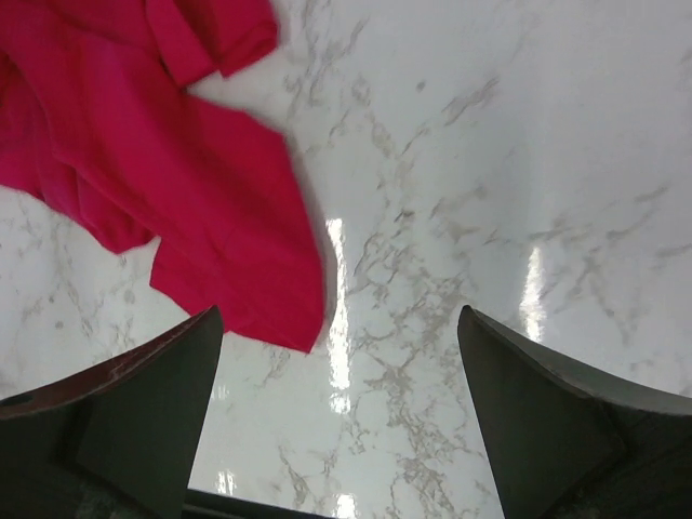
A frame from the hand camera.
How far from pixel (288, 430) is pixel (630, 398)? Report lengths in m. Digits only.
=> 0.29
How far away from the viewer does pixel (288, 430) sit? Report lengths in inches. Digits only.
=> 13
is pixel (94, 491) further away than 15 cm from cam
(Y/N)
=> N
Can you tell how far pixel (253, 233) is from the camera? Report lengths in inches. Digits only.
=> 11
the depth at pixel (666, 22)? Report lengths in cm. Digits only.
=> 22
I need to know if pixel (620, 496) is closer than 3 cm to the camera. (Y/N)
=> N
